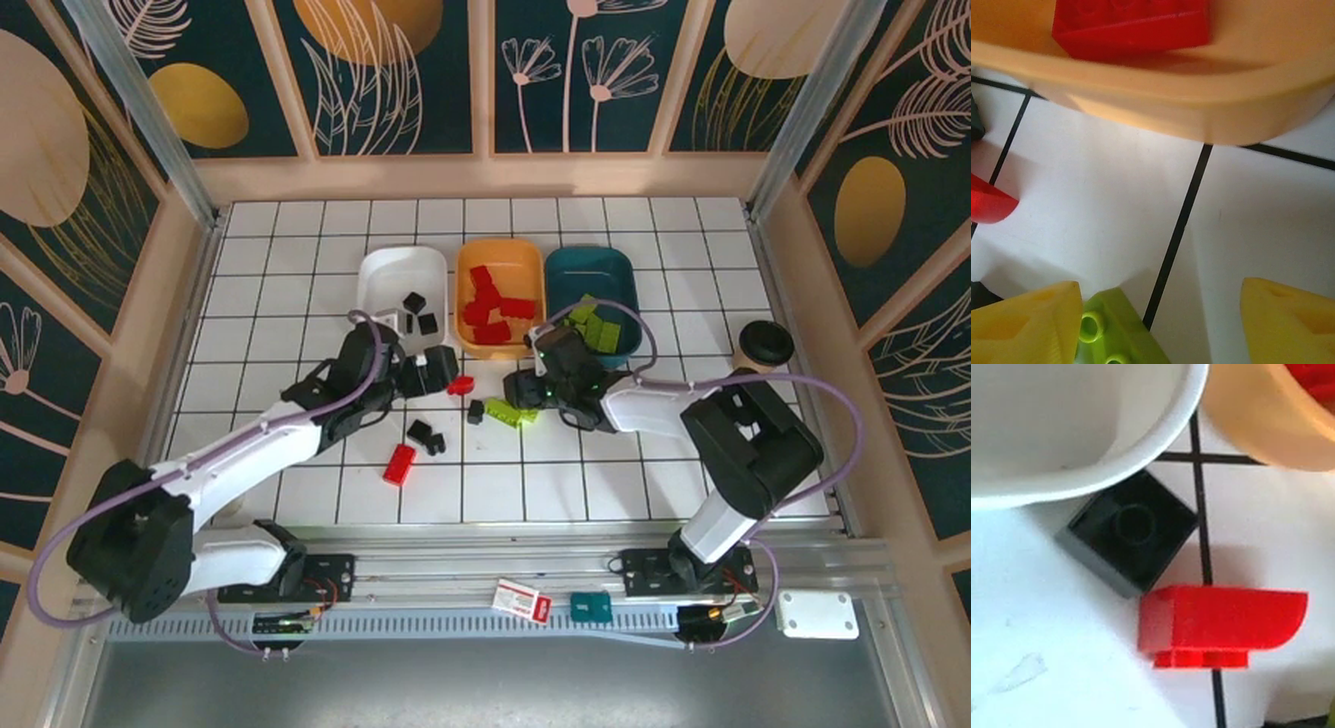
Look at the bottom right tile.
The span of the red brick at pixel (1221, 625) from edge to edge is 2.6 centimeters.
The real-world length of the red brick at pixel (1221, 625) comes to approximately 5.1 centimeters.
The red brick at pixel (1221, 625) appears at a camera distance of 19.2 centimeters.
